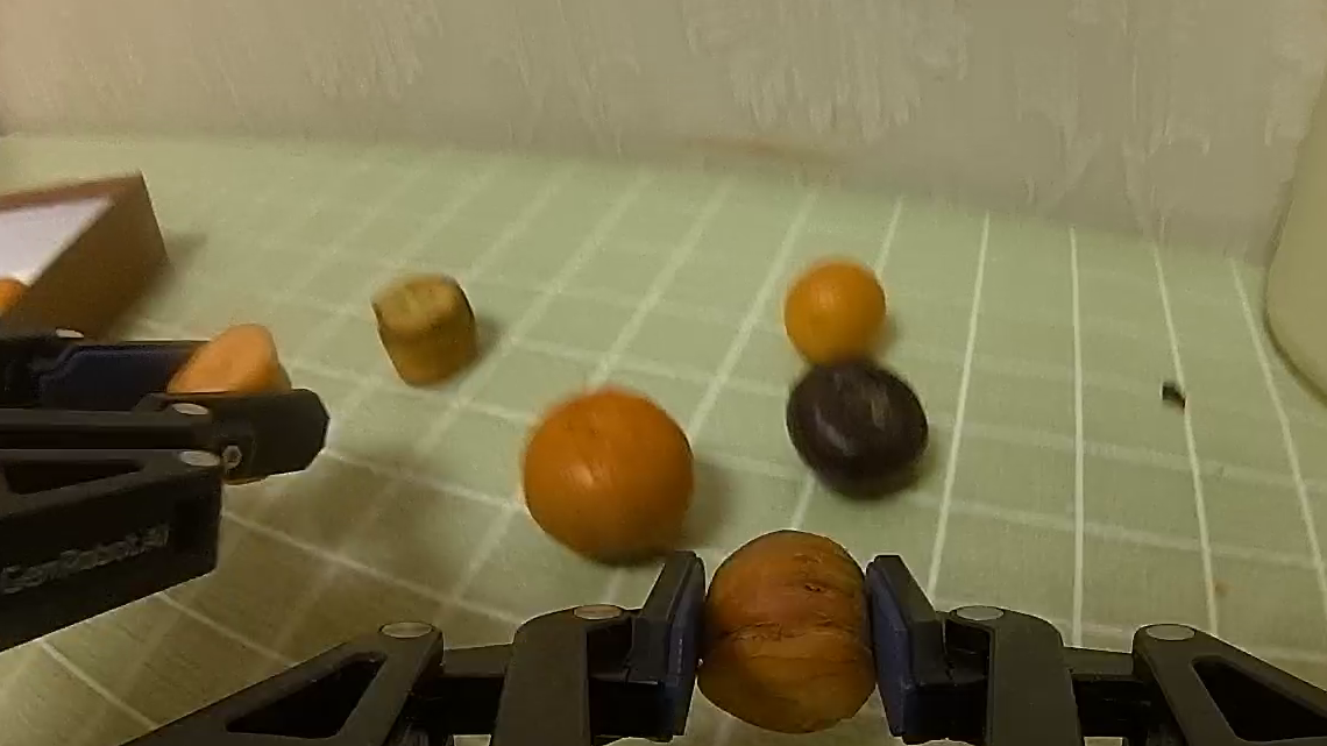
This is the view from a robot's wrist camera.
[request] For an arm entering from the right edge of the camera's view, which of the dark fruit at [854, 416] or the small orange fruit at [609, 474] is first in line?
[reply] the dark fruit
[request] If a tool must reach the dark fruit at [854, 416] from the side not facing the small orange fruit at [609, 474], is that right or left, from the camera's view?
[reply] right
